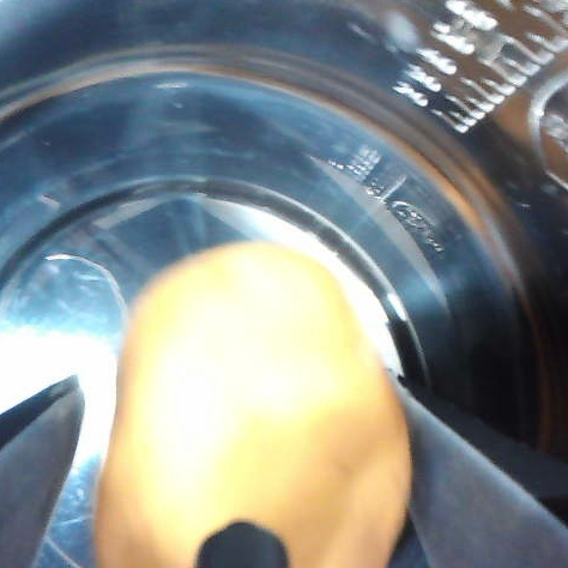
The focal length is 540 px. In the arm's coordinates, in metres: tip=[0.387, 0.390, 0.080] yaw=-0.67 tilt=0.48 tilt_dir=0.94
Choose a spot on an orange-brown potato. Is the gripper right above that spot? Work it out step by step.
Orange-brown potato: pixel (254, 399)
Spot straight below the gripper: (233, 383)
Offset right in the image ≈ 0.004 m
Offset up in the image ≈ 0.002 m
Image right, in the arm's axes = (cos(yaw), sin(yaw)) = (cos(-0.67), sin(-0.67)) = (0.784, -0.621)
Image up, in the arm's axes = (-sin(yaw), cos(yaw)) = (0.621, 0.784)
Move = offset right × image right + offset up × image up = 0.004 × (0.784, -0.621) + 0.002 × (0.621, 0.784) = (0.004, -0.001) m
Target = tip + move = (0.387, 0.390) + (0.004, -0.001) = (0.391, 0.389) m
Length of the move = √(0.004² + (-0.001)²) = 0.004 m
Lined up (within 0.02 m)? 0.004 < 0.02, so yes
